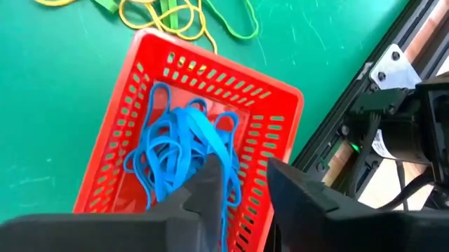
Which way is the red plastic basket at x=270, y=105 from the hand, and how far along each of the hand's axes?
Right by 0.8 inches, then up by 0.4 inches, then forward by 2.7 inches.
